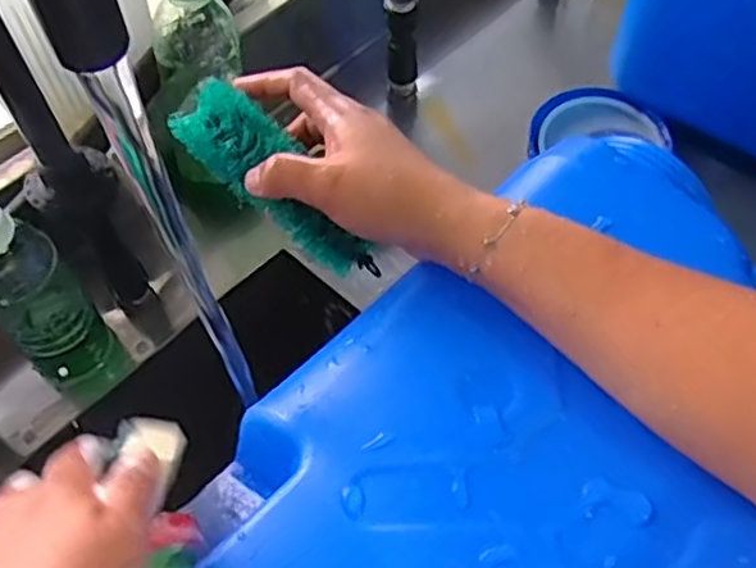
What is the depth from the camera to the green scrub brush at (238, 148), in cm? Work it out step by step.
Edges: (192, 102), (380, 274)
Physical size across the line of sight ≈ 13.7 cm
Apparent size = √((380 - 192)² + (274 - 102)²) = 255 px
Focal length ≈ 750 px
Distance from the camera = focal length × physical size / apparent size = 750 × 13.7 / 255 = 40.3 cm
